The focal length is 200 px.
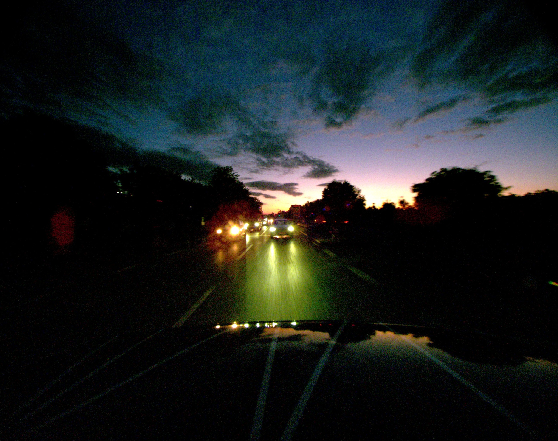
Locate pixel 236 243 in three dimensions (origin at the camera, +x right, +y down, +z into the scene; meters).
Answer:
(-2.88, 1.41, 13.02)

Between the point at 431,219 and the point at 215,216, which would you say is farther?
the point at 215,216

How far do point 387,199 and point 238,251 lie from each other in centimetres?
5306

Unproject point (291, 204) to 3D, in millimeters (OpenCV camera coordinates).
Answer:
(2824, -4623, 50110)

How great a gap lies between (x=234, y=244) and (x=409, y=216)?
1073 inches

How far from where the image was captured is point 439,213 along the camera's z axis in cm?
2303

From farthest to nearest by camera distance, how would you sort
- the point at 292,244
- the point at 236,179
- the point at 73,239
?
the point at 236,179, the point at 73,239, the point at 292,244

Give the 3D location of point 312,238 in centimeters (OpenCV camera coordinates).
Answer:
(241, 115, 1465)

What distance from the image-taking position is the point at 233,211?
5703cm

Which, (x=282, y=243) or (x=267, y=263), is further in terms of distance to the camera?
(x=282, y=243)

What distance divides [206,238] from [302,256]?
12.4m

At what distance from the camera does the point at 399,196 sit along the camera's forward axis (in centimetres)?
2998

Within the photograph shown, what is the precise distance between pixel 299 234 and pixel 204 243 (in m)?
8.66

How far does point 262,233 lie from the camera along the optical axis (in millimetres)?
21627

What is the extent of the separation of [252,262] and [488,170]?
154 ft

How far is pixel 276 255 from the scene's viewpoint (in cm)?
842

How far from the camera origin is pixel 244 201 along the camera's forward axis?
191ft

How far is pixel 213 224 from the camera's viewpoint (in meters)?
42.4

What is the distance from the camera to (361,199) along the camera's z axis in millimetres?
52163

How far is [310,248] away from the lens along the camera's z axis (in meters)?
10.2

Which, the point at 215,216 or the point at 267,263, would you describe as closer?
the point at 267,263

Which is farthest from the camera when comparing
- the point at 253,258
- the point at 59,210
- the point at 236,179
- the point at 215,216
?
the point at 236,179

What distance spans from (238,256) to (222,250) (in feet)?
7.28
